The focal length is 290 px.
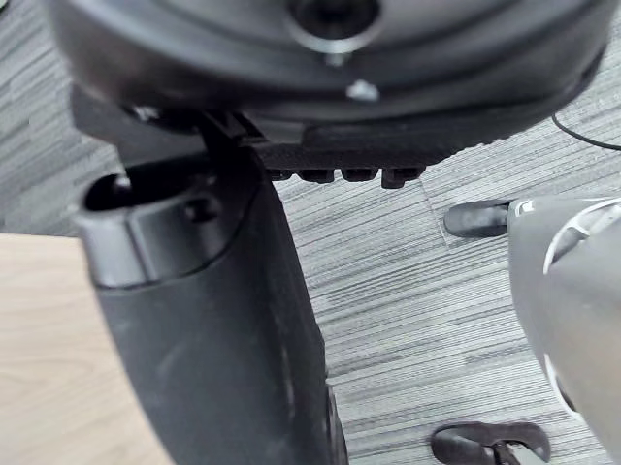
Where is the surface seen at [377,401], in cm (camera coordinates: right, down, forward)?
(11.3, 30.5, 54.2)

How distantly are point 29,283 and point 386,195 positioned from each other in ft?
1.766

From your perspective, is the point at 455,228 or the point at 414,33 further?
the point at 455,228

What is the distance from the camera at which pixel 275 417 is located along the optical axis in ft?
0.172

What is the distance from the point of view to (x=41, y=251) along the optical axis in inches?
14.52

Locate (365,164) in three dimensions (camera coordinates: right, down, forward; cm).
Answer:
(1.2, -1.9, 7.4)

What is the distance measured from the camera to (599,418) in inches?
5.48

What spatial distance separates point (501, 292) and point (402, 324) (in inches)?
6.90

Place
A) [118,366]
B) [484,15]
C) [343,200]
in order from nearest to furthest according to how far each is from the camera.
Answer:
[484,15] < [118,366] < [343,200]

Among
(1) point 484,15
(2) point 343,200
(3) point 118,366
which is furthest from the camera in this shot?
(2) point 343,200

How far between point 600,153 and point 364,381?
0.561 metres

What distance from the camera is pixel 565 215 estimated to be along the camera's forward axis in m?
0.199

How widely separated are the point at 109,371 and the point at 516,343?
2.066 ft

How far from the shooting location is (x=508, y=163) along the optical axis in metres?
0.503

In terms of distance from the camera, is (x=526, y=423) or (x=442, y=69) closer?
(x=442, y=69)

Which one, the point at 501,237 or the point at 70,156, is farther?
the point at 70,156

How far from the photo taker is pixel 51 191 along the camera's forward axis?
0.726 meters

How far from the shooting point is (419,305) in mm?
529

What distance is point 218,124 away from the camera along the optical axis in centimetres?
4.9

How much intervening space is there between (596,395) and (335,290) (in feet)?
1.441

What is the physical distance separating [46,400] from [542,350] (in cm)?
48.6

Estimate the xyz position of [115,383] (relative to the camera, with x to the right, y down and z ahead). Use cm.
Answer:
(-27.8, 20.1, 40.0)

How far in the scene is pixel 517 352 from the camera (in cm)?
49.0
